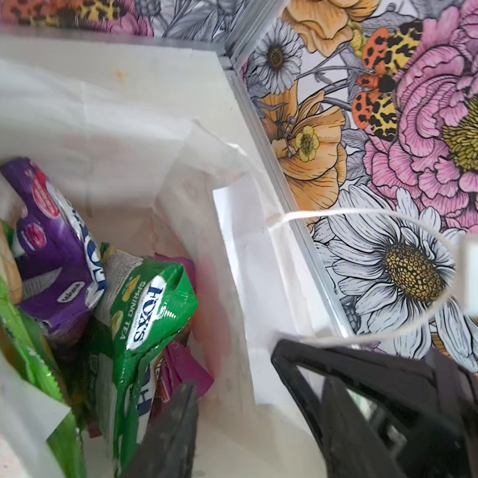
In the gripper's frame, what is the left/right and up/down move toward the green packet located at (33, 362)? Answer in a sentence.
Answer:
Aligning the claw with the green packet located at (33, 362) in gripper coordinates takes 107 millimeters left and 35 millimeters down.
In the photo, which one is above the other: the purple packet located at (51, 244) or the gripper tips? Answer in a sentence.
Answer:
The purple packet located at (51, 244) appears above the gripper tips in the photo.
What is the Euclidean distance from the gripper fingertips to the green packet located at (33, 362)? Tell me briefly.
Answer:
121 millimeters in a straight line.
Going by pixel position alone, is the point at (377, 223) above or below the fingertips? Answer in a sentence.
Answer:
The point at (377, 223) appears above the fingertips in the picture.
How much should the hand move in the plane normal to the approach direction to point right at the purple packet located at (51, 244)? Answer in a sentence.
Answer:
The gripper should go 141 millimeters left and 21 millimeters down.
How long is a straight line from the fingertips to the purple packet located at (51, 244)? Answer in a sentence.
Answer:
That's about 189 millimeters.
